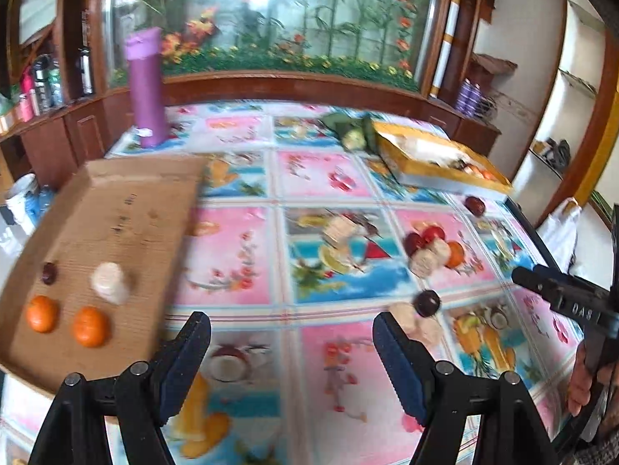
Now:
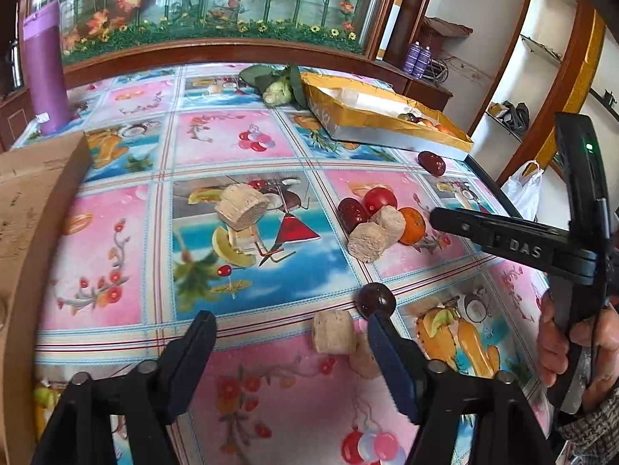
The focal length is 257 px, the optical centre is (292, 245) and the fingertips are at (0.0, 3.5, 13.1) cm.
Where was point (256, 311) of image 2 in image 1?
[350, 302]
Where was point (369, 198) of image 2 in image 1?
[425, 233]
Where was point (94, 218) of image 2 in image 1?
[221, 226]
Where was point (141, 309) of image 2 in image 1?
[270, 294]
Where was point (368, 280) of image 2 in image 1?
[423, 289]
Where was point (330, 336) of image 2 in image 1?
[400, 318]
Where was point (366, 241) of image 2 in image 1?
[423, 262]
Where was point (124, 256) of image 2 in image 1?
[253, 258]
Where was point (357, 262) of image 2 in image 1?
[415, 277]
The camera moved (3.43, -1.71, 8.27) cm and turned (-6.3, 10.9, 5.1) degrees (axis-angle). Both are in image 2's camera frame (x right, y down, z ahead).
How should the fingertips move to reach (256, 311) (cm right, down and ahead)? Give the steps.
Match in image 1: (350, 302)
Lens distortion: too large to triangulate
Estimated depth ≈ 15.1 cm
Right of the camera = (x − centre x) × depth ÷ focal length = (256 − 292) × 15.1 ÷ 257 = -2.1 cm
Down from the camera = (y − centre y) × depth ÷ focal length = (311 − 245) × 15.1 ÷ 257 = 3.9 cm
Offset = (right, down, depth) − fingertips = (-2.1, 3.9, 15.1) − (0.0, 3.5, 13.1) = (-2.1, 0.4, 2.0) cm
Would closing now pinch that exact spot? no
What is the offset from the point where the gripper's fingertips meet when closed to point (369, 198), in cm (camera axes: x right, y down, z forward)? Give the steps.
Match in image 1: (425, 233)
Lens distortion: too large to triangulate
Estimated depth ≈ 20.9 cm
Right of the camera ≈ 6.5 cm
Down from the camera ≈ -4.0 cm
Offset = (right, down, depth) − fingertips = (6.5, -4.0, 20.9) − (0.0, 3.5, 13.1) = (6.5, -7.5, 7.8) cm
Would closing now pinch that exact spot? no
